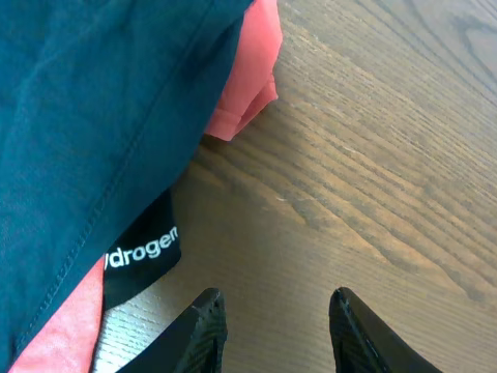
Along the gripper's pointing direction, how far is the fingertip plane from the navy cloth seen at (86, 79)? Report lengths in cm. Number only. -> 9.5
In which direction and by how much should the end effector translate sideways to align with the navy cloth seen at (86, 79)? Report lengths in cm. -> left by 9.2
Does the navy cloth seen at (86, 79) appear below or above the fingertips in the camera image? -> above
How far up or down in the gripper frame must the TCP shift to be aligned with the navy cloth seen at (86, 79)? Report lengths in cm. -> up by 4.8
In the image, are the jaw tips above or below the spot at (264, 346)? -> above
